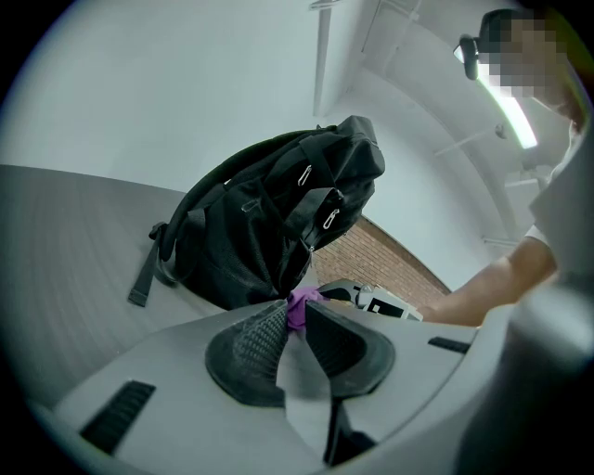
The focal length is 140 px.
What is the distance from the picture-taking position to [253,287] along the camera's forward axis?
0.223 meters

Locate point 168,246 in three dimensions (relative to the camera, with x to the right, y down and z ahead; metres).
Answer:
(-0.211, 0.022, 0.186)

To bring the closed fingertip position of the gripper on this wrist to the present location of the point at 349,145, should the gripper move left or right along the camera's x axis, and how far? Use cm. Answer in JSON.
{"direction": "right", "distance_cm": 7.3}

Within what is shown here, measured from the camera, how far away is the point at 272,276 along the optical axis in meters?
0.243

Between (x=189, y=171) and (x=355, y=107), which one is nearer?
(x=189, y=171)

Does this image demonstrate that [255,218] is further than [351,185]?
No

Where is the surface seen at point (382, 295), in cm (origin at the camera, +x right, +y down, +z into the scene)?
(12.0, 8.6, 16.5)

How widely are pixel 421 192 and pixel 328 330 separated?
95.88 inches

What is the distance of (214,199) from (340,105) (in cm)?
233.2

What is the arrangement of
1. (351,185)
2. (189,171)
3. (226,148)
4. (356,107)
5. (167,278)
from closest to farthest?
(167,278)
(351,185)
(189,171)
(226,148)
(356,107)

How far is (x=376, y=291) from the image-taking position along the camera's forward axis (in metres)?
0.177

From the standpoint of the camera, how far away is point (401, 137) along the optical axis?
4.989 ft

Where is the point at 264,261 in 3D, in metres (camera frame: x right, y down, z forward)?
(-0.051, 0.046, 0.224)

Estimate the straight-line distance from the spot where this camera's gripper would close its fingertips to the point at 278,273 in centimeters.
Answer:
14.2

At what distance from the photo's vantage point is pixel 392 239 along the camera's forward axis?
1.788 m

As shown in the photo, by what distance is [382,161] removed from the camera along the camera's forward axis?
0.242 m

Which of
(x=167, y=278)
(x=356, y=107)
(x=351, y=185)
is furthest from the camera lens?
(x=356, y=107)

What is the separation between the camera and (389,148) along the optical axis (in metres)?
1.559

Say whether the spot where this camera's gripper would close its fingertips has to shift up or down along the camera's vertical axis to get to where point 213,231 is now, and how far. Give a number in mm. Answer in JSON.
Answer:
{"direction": "up", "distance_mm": 55}

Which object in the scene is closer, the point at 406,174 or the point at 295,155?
the point at 295,155

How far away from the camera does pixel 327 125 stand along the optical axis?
5.154 feet

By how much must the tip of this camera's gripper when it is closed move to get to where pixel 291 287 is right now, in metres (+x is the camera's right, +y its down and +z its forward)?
(-0.015, 0.054, 0.158)

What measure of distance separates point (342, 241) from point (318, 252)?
0.348m

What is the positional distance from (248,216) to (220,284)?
0.116 m

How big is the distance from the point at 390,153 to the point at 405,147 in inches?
12.14

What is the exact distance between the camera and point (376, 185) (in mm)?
1628

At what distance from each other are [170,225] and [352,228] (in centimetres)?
189.9
